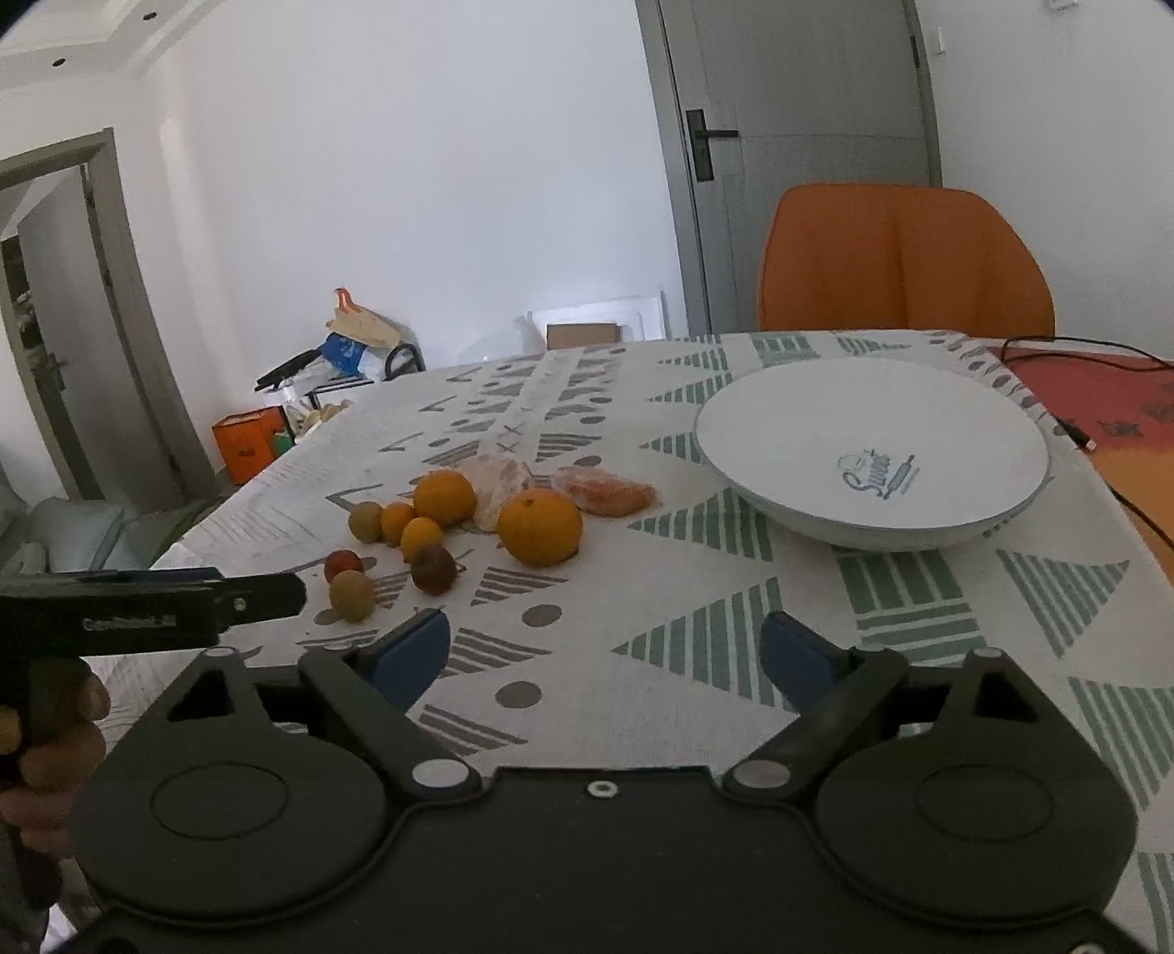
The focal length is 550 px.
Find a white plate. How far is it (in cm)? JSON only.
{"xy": [858, 452], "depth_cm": 31.9}
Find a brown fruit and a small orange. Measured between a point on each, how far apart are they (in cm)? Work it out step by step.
Brown fruit: pixel (352, 594), depth ≈ 26.7 cm
Small orange: pixel (446, 498), depth ≈ 32.1 cm
Gap in the image plane ≈ 6.4 cm
Depth gap = 32.1 - 26.7 = 5.4 cm
Total distance = √(gap in the image plane² + depth gap²) = √(6.4² + 5.4²) = 8.4 cm
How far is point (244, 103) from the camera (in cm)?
153.6
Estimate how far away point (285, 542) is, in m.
0.351
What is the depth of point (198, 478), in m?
2.343
